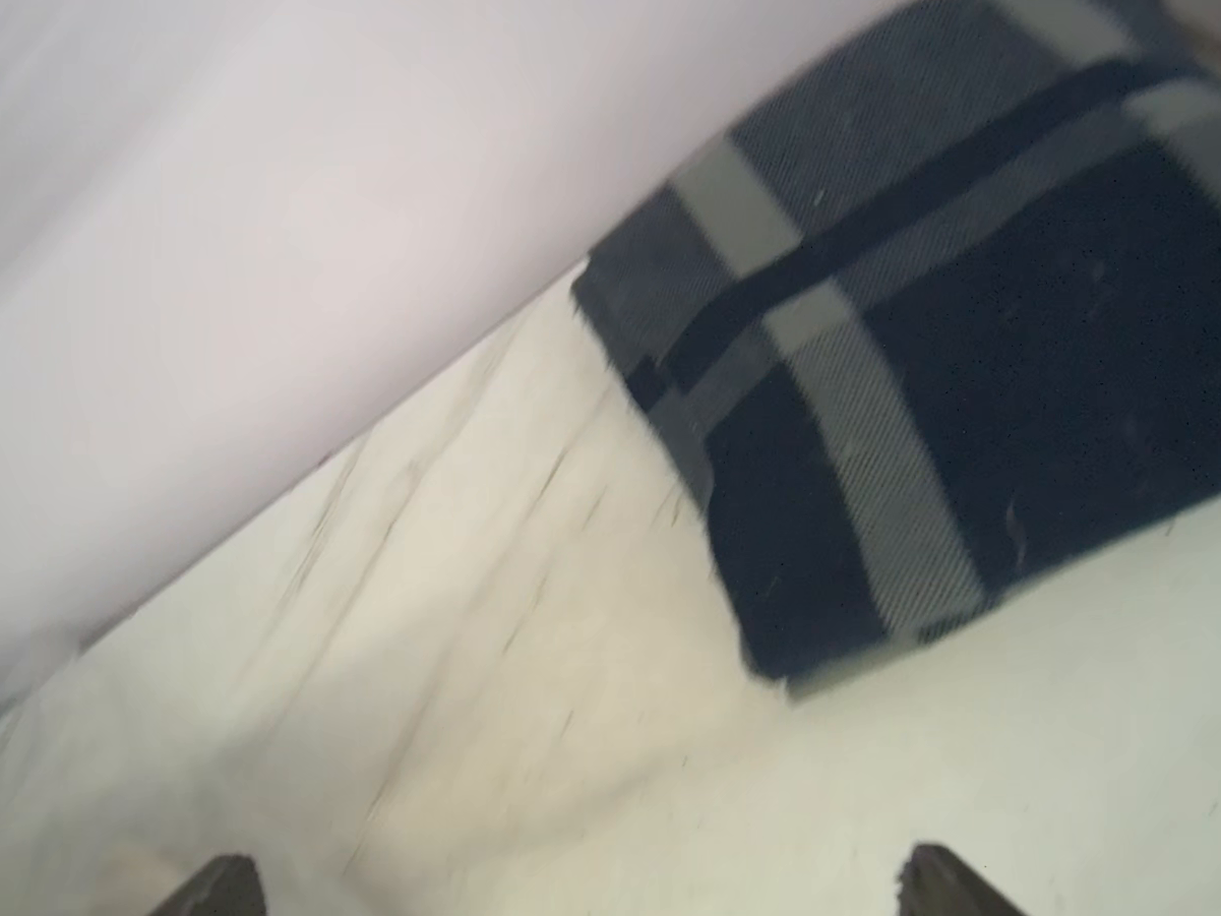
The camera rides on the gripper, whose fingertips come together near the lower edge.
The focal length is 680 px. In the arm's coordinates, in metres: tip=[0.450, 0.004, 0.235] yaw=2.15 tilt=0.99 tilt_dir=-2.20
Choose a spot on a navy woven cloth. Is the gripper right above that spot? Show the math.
Navy woven cloth: pixel (1014, 293)
Going straight down, the gripper lands at: (833, 862)
Offset right in the image ≈ 0.099 m
Offset up in the image ≈ 0.179 m
Image right, in the arm's axes = (cos(yaw), sin(yaw)) = (cos(2.15), sin(2.15)) = (-0.547, 0.837)
Image up, in the arm's axes = (-sin(yaw), cos(yaw)) = (-0.837, -0.547)
Move = offset right · image right + offset up · image up = 0.099 · (-0.547, 0.837) + 0.179 · (-0.837, -0.547) = (-0.204, -0.015) m
Target = tip + move = (0.450, 0.004) + (-0.204, -0.015) = (0.246, -0.011) m
Length of the move = √((-0.204)² + (-0.015)²) = 0.205 m
Lined up (within 0.02 m)? 0.205 ≥ 0.02, so no
